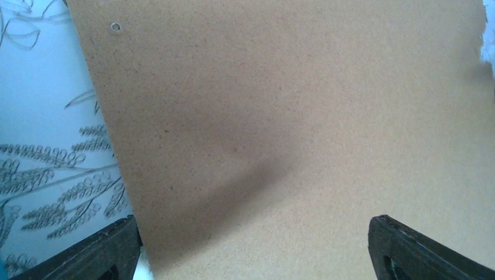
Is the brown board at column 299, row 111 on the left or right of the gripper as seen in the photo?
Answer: right
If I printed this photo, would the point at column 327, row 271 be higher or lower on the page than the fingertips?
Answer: lower
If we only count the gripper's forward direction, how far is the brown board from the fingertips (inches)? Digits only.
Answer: 2.1
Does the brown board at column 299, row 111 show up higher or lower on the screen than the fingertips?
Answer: higher
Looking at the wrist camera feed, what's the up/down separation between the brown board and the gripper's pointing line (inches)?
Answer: 1.1 up
